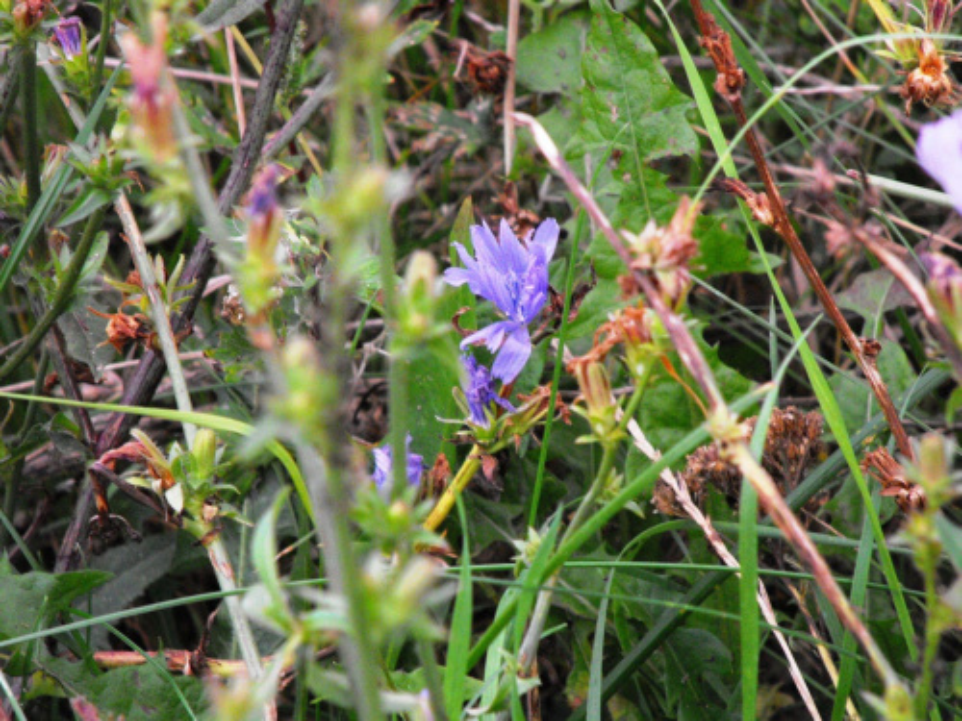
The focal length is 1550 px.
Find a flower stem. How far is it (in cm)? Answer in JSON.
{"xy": [576, 525], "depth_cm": 31.8}
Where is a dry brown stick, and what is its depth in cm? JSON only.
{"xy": [722, 414], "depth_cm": 28.6}
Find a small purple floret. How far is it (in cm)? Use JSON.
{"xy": [506, 289], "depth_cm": 39.3}
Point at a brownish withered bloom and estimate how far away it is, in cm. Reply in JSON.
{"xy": [776, 460], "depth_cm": 41.7}
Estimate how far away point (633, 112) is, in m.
0.483
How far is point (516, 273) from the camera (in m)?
0.396
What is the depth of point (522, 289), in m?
0.392
